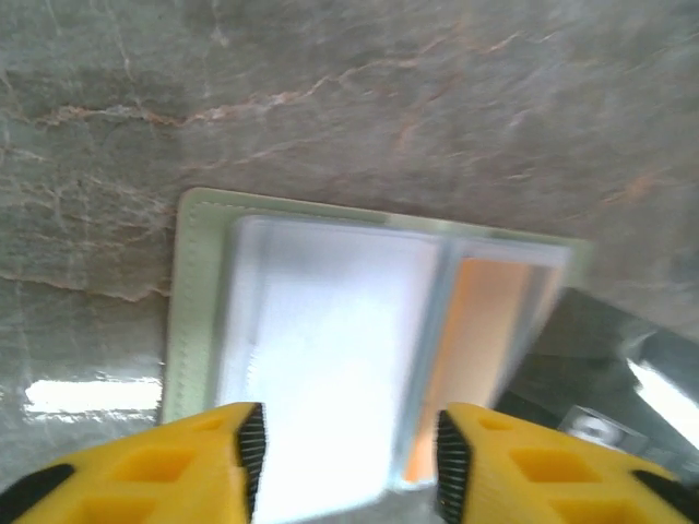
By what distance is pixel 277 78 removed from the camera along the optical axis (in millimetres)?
107

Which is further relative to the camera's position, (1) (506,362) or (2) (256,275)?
(1) (506,362)

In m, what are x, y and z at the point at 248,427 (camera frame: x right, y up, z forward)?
(-0.020, -0.034, 0.089)

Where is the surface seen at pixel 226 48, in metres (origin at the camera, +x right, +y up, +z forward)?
(-0.028, 0.050, 0.100)

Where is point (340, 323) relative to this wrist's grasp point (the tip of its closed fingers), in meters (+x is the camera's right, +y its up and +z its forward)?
(-0.002, 0.017, 0.034)

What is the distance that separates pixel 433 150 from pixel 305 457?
0.11 meters

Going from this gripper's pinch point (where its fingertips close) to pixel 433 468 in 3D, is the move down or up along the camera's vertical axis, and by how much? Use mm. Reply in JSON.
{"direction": "down", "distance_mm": 44}

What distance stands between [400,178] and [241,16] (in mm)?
61

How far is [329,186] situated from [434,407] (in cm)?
8.9

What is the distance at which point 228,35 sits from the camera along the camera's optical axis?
10.0 centimetres

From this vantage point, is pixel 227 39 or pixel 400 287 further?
pixel 400 287

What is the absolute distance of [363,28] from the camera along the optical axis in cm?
11.4

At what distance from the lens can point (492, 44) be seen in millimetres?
133

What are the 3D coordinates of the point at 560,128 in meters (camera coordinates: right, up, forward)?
(0.079, 0.049, 0.156)

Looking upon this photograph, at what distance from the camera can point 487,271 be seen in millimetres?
150

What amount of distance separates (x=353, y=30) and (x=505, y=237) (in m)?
0.09

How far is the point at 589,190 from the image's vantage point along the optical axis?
173mm

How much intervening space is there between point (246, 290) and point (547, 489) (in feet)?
0.27

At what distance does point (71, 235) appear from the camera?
0.10 m

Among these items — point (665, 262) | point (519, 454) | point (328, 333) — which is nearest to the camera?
point (519, 454)

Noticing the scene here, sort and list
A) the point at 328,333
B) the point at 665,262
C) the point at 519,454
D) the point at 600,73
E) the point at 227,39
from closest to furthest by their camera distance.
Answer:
the point at 519,454, the point at 227,39, the point at 328,333, the point at 600,73, the point at 665,262

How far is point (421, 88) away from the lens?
0.13m

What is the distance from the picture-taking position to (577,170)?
0.17 m

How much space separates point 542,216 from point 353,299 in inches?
3.42

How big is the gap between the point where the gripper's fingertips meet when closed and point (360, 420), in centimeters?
5.1

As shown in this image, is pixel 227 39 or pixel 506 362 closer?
pixel 227 39

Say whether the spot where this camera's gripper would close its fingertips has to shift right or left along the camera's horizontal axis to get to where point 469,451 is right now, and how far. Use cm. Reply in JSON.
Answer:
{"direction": "right", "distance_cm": 2.1}
